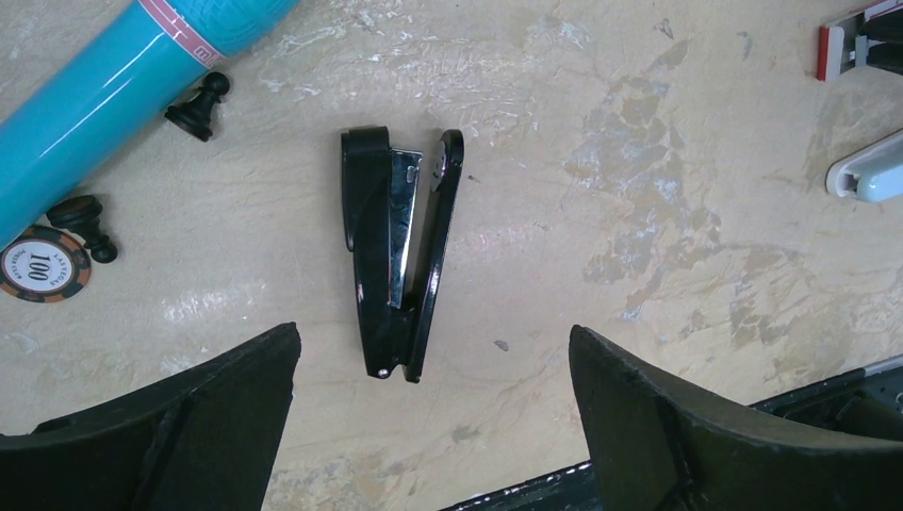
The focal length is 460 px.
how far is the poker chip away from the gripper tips approximately 8.3 inches
